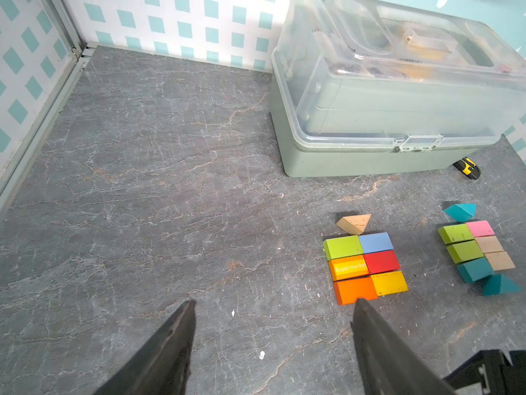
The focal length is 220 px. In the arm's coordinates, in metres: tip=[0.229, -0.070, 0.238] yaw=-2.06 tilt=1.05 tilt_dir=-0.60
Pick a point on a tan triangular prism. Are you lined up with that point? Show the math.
Tan triangular prism: pixel (354, 223)
Going straight down, the gripper lands at: (238, 332)
Gap right in the image ≈ 0.179 m
Gap up in the image ≈ 0.147 m
Image right, in the arm's axes = (cos(yaw), sin(yaw)) = (cos(-2.06), sin(-2.06)) = (-0.470, -0.883)
Image up, in the arm's axes = (-sin(yaw), cos(yaw)) = (0.883, -0.470)
Move = gap right · image right + gap up · image up = 0.179 · (-0.470, -0.883) + 0.147 · (0.883, -0.470) = (0.046, -0.227) m
Goal = tip + move = (0.229, -0.070) + (0.046, -0.227) = (0.275, -0.297) m
Length of the move = √(0.046² + (-0.227)²) = 0.232 m
Lined up (within 0.02 m)? 0.232 ≥ 0.02, so no
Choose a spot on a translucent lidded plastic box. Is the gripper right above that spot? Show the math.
Translucent lidded plastic box: pixel (399, 103)
Going straight down, the gripper lands at: (238, 332)
Gap right in the image ≈ 0.194 m
Gap up in the image ≈ 0.257 m
Image right, in the arm's axes = (cos(yaw), sin(yaw)) = (cos(-2.06), sin(-2.06)) = (-0.470, -0.883)
Image up, in the arm's axes = (-sin(yaw), cos(yaw)) = (0.883, -0.470)
Move = gap right · image right + gap up · image up = 0.194 · (-0.470, -0.883) + 0.257 · (0.883, -0.470) = (0.136, -0.292) m
Goal = tip + move = (0.229, -0.070) + (0.136, -0.292) = (0.365, -0.362) m
Length of the move = √(0.136² + (-0.292)²) = 0.322 m
Lined up (within 0.02 m)? 0.322 ≥ 0.02, so no
